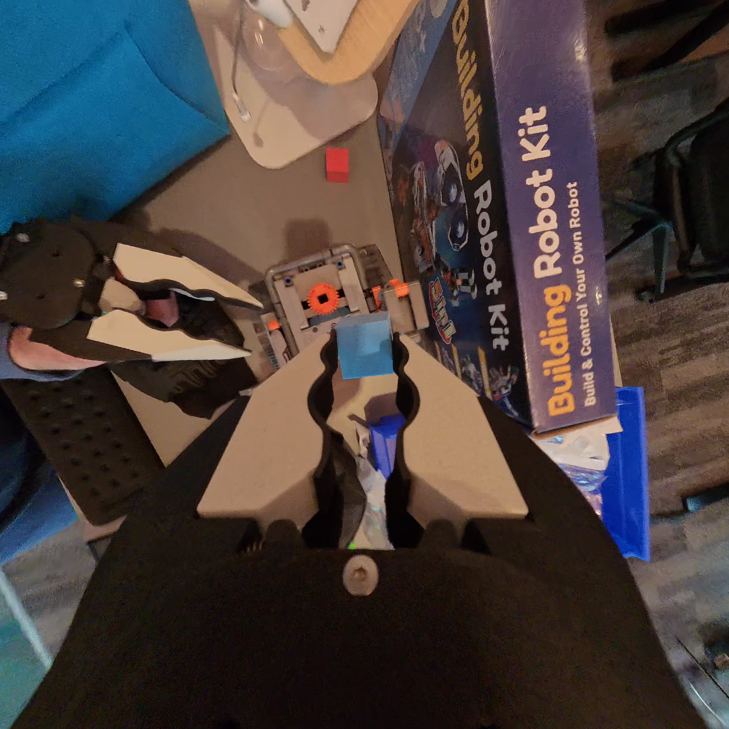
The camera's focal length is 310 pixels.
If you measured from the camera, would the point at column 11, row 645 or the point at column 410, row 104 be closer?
the point at column 410, row 104
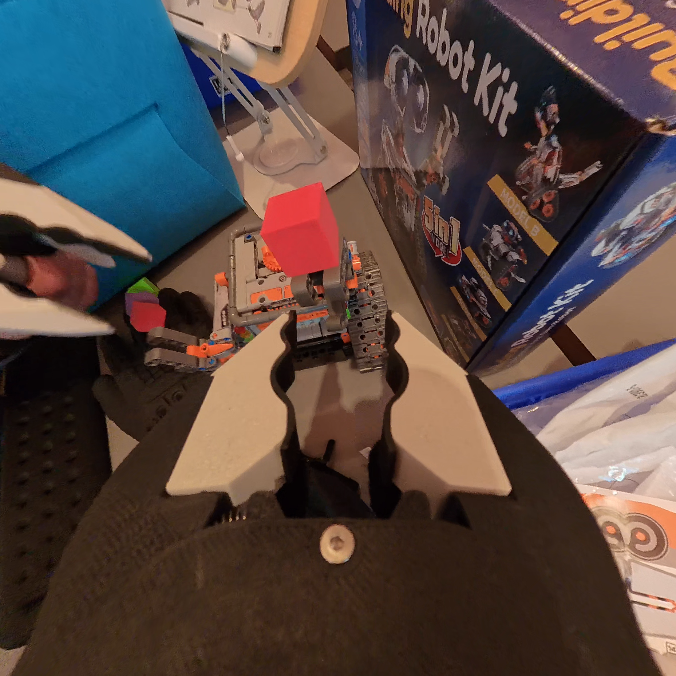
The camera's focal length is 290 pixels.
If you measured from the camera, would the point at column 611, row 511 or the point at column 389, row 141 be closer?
the point at column 611, row 511
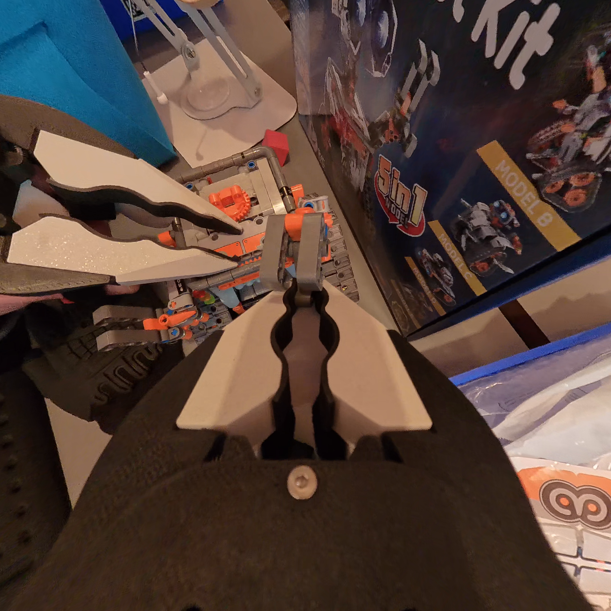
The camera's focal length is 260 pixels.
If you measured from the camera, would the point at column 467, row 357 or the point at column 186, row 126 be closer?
the point at column 467, row 357
